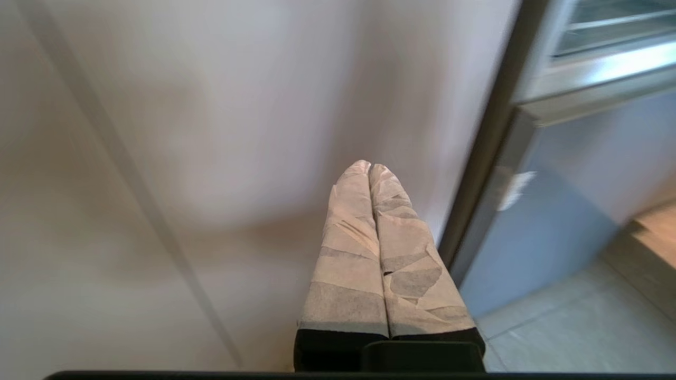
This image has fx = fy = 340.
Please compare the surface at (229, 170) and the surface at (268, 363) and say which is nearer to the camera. The surface at (229, 170)
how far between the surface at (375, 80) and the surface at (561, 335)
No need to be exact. 106 cm
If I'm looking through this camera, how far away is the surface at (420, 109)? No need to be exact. 50 cm
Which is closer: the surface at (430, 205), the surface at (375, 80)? The surface at (375, 80)
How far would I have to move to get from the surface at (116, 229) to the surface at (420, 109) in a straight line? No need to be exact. 45 cm
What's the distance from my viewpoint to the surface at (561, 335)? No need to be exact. 104 cm
